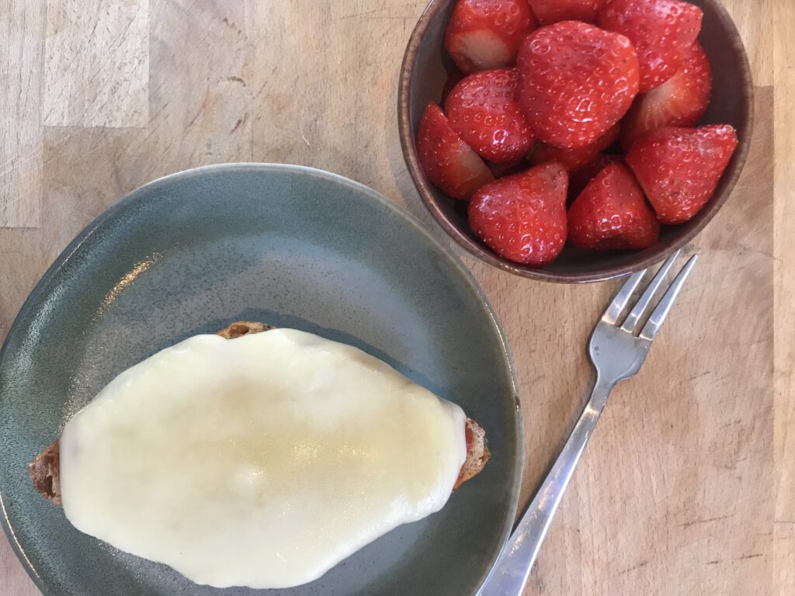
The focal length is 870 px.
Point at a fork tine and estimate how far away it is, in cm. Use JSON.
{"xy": [648, 295], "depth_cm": 34.2}
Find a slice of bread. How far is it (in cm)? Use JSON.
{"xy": [50, 455], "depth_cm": 30.8}
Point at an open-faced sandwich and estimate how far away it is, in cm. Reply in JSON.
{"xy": [258, 455], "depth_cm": 30.1}
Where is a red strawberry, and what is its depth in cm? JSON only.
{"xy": [575, 81], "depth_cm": 26.6}
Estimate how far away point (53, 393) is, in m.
0.325
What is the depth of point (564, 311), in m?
0.346
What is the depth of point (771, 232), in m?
0.348
